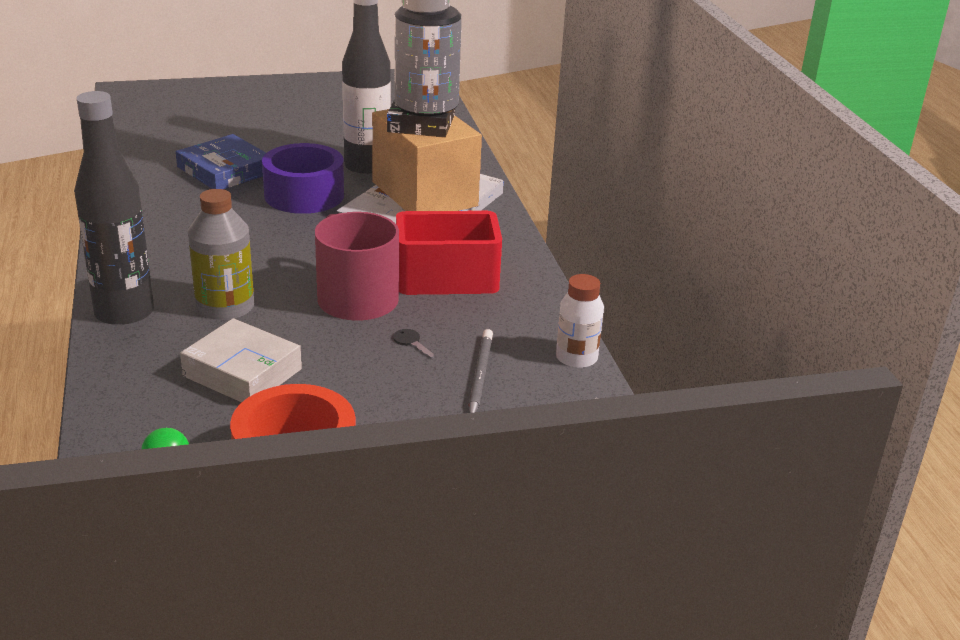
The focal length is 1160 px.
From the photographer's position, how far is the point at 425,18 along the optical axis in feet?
4.126

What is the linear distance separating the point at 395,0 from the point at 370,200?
2.641 meters

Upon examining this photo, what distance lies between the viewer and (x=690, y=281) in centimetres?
145.0

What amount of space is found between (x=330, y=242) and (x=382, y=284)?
84 mm

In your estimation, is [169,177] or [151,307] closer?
[151,307]

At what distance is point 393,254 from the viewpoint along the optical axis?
118.1cm

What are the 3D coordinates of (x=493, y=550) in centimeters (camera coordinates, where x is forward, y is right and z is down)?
(67.9, 0.8, 13.5)

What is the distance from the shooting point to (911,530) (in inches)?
88.47

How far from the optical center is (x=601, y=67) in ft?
5.564

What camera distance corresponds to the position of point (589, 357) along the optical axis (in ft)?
3.732

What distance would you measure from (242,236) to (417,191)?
0.248 metres

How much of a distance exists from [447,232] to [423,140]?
0.374 ft

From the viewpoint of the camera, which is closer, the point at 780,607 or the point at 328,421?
the point at 780,607

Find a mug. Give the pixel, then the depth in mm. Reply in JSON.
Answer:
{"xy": [357, 272], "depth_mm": 1165}

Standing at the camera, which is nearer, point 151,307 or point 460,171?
point 151,307

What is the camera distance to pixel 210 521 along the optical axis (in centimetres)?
61.8

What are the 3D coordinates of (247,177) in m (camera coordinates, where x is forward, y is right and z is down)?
(1.451, -0.291, -0.178)

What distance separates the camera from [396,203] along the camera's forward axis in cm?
138.2
